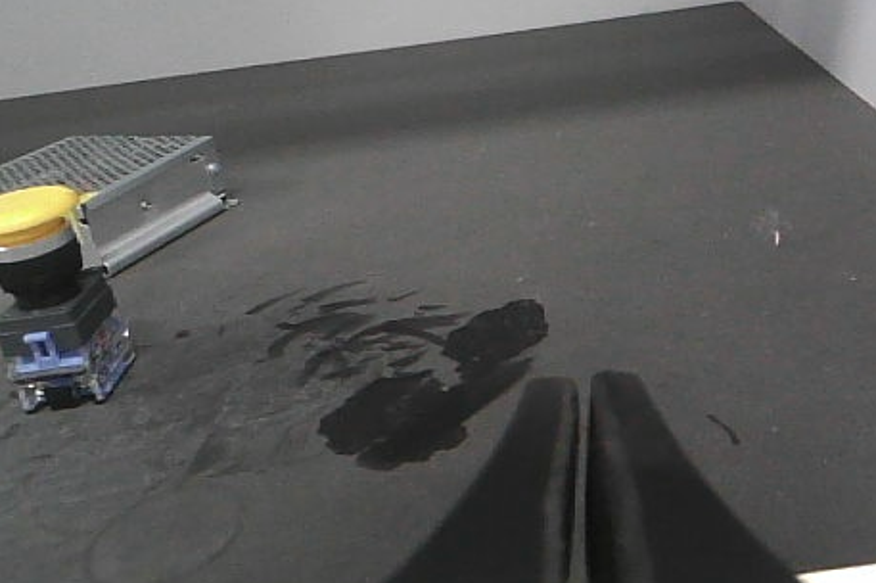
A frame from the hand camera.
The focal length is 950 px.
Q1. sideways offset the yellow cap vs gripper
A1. Left by 19.4 cm.

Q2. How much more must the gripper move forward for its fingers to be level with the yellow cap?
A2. Approx. 21.1 cm.

